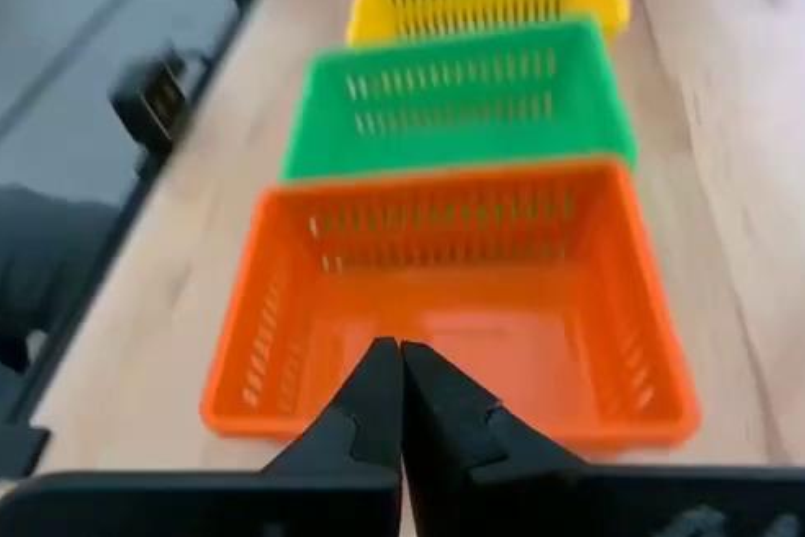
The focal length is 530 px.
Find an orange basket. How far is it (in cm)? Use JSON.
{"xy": [483, 262], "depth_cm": 26.2}
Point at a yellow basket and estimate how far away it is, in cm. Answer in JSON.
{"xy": [414, 2], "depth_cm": 37.7}
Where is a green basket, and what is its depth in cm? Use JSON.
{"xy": [506, 94], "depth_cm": 30.7}
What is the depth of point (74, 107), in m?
2.07
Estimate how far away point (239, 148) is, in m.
0.38
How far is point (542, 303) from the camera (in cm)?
24.9
